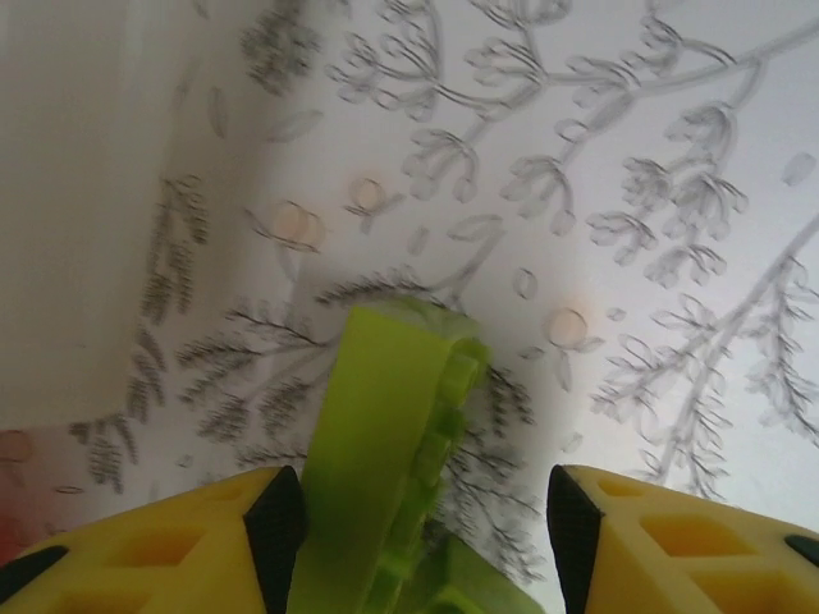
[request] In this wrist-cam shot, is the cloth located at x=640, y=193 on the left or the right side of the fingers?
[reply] right
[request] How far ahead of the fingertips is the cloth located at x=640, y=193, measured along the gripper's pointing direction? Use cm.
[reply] 4.0 cm
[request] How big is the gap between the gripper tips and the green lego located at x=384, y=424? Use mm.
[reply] 16 mm
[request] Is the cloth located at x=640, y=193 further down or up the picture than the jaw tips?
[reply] up
